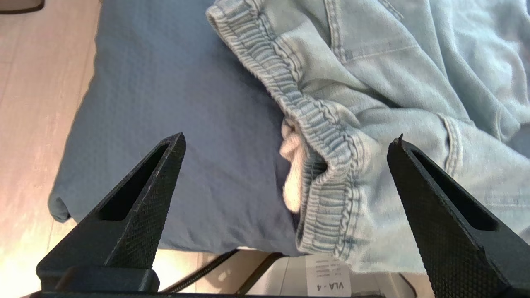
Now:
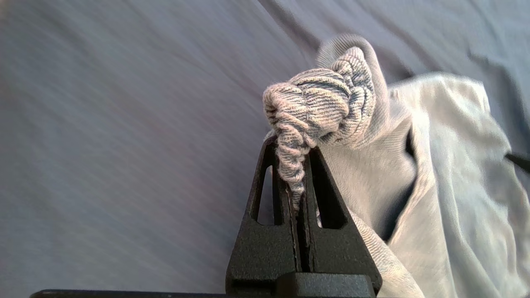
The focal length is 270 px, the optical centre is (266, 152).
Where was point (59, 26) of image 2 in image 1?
out of view
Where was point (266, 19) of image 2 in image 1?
out of view
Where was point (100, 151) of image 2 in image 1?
out of view
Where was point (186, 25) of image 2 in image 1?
out of view
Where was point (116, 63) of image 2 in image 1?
out of view
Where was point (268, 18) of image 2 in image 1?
out of view
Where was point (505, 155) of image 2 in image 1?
out of view
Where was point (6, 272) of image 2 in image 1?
[117, 17]
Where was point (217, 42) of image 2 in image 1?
out of view
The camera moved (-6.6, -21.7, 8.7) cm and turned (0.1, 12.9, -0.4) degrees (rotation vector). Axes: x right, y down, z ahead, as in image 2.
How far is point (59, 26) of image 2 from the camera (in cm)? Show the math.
Same point in image 1: out of view, so can't triangulate
Estimated depth ≈ 19.2 cm
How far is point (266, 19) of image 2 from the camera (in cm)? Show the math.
Same point in image 1: out of view, so can't triangulate
Estimated depth ≈ 24.5 cm
